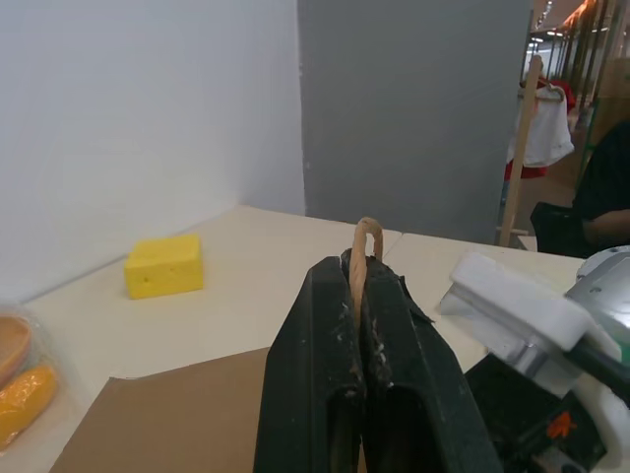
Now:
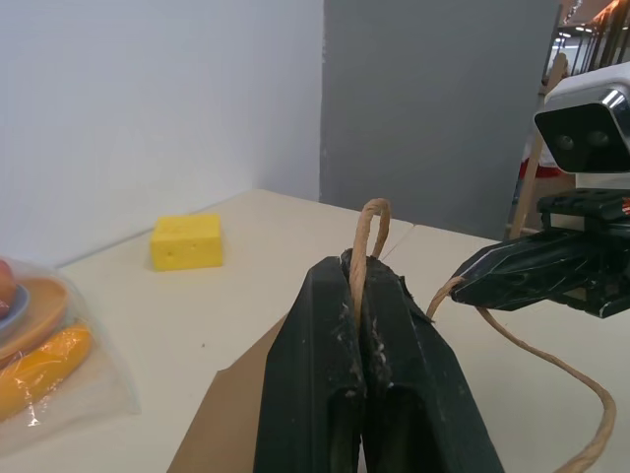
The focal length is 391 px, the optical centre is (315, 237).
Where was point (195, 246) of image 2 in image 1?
[173, 270]
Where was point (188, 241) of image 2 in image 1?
[165, 266]
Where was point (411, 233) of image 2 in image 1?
[401, 241]
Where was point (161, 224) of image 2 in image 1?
[137, 248]
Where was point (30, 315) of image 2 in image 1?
out of view
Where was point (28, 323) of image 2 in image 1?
out of view
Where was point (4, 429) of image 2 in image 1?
out of view
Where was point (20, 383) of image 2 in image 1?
out of view
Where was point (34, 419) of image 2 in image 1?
out of view
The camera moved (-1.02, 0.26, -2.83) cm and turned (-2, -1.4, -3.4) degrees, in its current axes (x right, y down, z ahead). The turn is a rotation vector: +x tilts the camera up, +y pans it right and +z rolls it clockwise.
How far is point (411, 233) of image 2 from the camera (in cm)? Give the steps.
Match in image 1: (401, 241)
Lens distortion: small
Corrected for the turn = (401, 241) rotated by (2, 1.4, 3.4) degrees = (411, 233)
Shift in x = 411 - 411 = 0 px, too small to triangulate
Depth by eye ≈ 72.1 cm
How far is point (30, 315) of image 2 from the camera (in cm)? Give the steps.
Match in image 1: out of view, so can't triangulate
Depth by eye ≈ 39.5 cm
